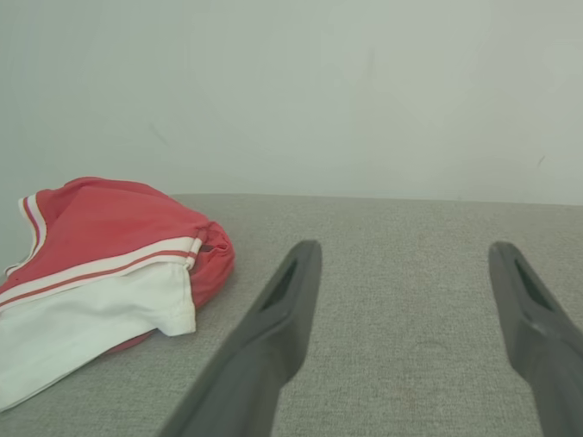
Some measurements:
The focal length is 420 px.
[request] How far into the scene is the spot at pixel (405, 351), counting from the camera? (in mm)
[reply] roughly 249 millimetres
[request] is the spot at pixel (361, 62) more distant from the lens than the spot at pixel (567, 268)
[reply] yes
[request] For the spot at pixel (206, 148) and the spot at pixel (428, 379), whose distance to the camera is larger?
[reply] the spot at pixel (206, 148)
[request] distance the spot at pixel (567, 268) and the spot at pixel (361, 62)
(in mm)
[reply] roughly 396 millimetres
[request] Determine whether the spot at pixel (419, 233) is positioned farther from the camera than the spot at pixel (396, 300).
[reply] yes
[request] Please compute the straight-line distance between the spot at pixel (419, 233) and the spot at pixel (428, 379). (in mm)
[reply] roughly 174 millimetres
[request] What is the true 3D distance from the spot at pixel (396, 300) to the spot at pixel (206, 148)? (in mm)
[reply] roughly 459 millimetres
